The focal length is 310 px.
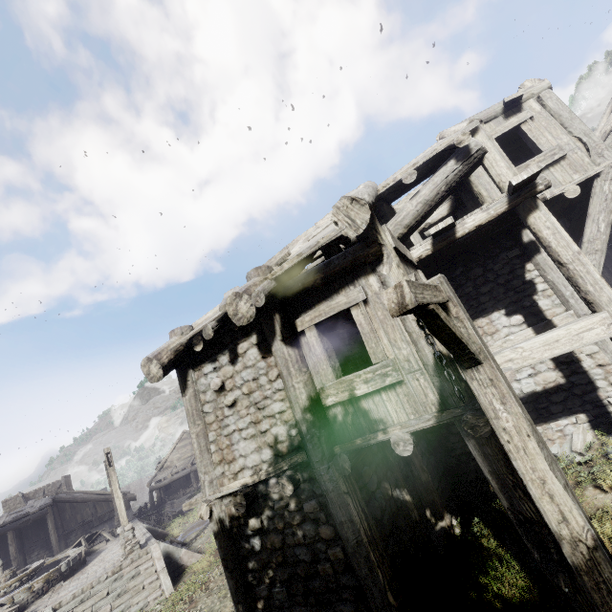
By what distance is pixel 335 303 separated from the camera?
4977 millimetres

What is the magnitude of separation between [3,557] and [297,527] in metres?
33.8

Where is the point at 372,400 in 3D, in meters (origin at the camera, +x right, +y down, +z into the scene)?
(1.01, 1.44, 4.67)

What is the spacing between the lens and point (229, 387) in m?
6.00

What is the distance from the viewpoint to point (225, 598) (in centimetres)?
995

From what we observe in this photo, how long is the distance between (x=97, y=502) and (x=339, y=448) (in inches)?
1332

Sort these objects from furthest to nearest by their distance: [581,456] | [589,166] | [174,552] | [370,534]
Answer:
[174,552], [589,166], [581,456], [370,534]

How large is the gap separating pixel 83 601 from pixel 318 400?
1467cm

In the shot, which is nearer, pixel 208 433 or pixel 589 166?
pixel 208 433

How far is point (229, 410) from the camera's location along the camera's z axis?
5.93 meters

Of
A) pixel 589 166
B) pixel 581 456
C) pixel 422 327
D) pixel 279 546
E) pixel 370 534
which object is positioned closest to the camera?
pixel 422 327

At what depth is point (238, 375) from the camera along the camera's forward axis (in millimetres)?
5902

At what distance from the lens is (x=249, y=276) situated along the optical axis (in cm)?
566

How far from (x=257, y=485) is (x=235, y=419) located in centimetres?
120

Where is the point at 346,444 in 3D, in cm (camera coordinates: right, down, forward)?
(62, 212, 469)

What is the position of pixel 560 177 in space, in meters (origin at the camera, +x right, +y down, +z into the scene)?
(6.23, -3.14, 7.48)

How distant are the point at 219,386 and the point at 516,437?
4838 mm

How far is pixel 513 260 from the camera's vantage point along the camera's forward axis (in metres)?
7.79

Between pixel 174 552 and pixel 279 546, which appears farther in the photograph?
pixel 174 552

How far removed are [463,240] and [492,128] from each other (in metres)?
3.61

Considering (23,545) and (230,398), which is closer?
(230,398)

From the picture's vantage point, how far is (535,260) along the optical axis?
24.6ft

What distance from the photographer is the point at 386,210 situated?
9.23m
